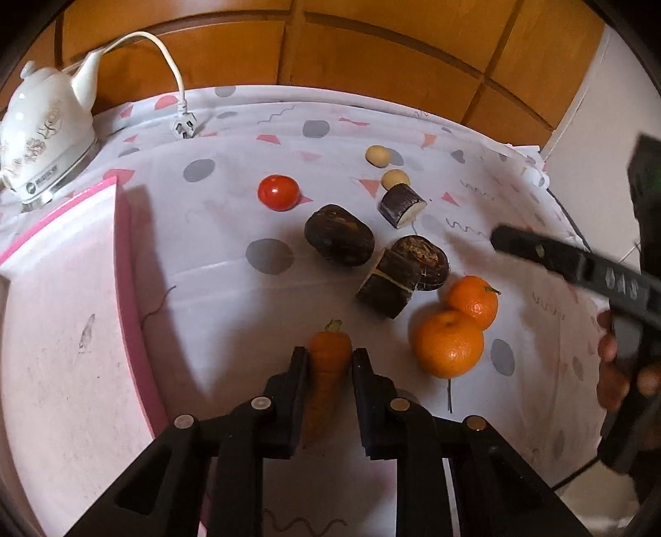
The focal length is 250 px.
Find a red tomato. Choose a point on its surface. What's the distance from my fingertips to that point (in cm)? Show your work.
Where the fingertips would meet: at (327, 354), depth ~ 13.1 cm
Red tomato: at (279, 193), depth ~ 16.6 cm
Forward = object depth - fingertip depth = 16.6 - 13.1 = 3.5 cm
Right of the fingertips ~ -3.4 cm
Down from the fingertips ~ -10.1 cm
Total distance = sqrt(forward**2 + right**2 + down**2) = sqrt(3.5**2 + (-3.4)**2 + (-10.1)**2) = 11.2 cm
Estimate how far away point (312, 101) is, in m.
0.32
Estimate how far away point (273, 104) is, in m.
0.29
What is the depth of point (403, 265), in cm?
13.5
